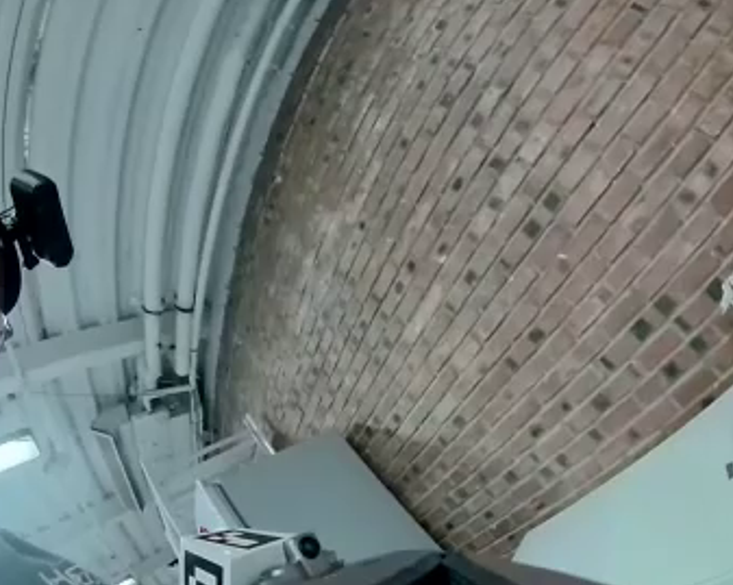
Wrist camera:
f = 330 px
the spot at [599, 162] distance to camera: 639 mm.
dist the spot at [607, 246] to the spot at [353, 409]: 1025 mm.
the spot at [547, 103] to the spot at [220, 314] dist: 1865 mm.
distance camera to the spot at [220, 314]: 1961 mm.
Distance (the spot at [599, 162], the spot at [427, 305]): 585 mm.
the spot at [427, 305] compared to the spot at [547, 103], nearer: The spot at [547, 103].
